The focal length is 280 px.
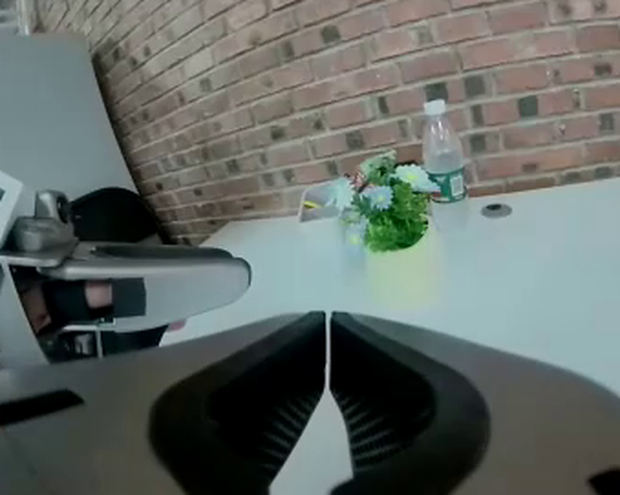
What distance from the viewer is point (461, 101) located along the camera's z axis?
1.437ft

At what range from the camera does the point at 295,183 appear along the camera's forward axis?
2.276ft

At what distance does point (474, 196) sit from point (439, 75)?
0.27 meters

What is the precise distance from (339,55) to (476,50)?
0.28 meters

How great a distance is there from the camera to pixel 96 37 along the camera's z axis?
2.187 feet

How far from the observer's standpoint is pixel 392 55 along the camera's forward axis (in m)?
0.43

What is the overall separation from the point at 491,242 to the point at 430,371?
422 mm

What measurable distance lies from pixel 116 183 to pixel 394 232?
34.37 inches

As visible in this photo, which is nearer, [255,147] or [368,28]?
[368,28]

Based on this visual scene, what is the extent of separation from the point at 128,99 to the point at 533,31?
1132 millimetres

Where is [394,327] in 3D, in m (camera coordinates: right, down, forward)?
(0.029, 0.030, 0.097)

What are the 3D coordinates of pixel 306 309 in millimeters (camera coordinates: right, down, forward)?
(-6, 96, 434)

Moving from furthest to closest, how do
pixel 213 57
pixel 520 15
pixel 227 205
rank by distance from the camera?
pixel 227 205 > pixel 213 57 > pixel 520 15

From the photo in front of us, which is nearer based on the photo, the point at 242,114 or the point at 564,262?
the point at 564,262

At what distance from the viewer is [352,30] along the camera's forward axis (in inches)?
16.98

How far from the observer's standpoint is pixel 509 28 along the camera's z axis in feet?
1.06

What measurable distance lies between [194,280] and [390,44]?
0.54m

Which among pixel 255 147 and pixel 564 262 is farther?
pixel 255 147

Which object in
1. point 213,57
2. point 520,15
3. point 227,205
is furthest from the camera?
point 227,205

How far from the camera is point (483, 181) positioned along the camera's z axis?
0.51 metres

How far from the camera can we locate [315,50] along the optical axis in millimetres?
481

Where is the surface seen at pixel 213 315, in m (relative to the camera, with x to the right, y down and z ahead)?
(-0.173, 0.125, 0.498)

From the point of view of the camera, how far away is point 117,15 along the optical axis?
1.930 ft
